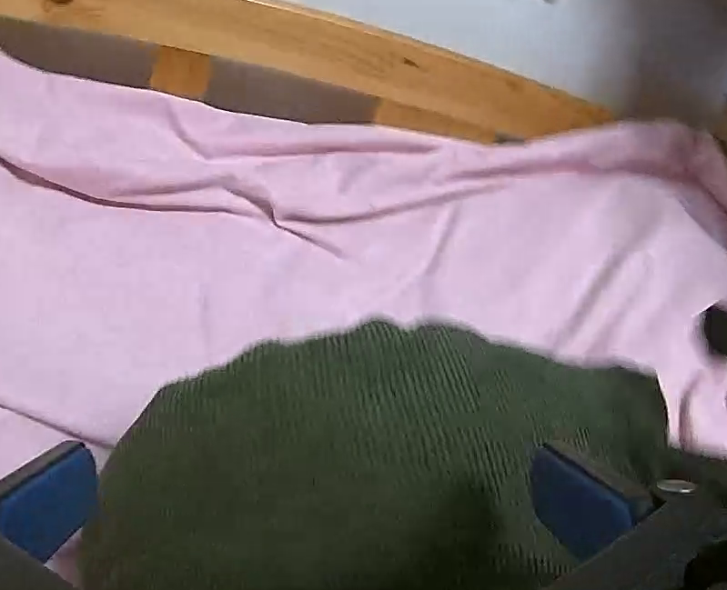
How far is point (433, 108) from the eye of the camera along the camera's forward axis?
59.0 centimetres

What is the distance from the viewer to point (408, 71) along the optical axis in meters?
0.57

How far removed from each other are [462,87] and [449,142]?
51 millimetres

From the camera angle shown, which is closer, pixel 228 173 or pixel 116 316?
pixel 116 316

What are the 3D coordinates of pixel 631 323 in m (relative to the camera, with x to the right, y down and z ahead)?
(0.197, 0.021, 0.477)

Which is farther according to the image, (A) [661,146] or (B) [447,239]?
(A) [661,146]

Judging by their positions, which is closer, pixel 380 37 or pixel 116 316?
pixel 116 316

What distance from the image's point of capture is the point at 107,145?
462 mm

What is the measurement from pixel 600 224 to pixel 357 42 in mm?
252

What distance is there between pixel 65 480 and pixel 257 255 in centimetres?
34.8

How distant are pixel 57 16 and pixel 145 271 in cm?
22.8

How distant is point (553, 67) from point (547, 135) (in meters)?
0.10

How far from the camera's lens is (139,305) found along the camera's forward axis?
0.40 metres

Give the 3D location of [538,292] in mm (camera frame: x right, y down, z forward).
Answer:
(130, -2, 500)

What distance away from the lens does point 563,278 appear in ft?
1.67

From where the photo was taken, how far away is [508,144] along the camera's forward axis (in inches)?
24.51

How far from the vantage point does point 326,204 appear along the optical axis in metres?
0.52

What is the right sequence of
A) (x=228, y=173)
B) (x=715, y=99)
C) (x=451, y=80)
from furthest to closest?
(x=715, y=99)
(x=451, y=80)
(x=228, y=173)

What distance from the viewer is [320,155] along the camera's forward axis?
553mm

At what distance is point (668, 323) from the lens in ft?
1.55

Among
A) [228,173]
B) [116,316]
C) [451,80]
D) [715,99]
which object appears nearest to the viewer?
[116,316]

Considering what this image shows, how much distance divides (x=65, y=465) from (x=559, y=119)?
0.60 m

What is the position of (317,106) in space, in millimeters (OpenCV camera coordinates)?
(-38, -159, 565)
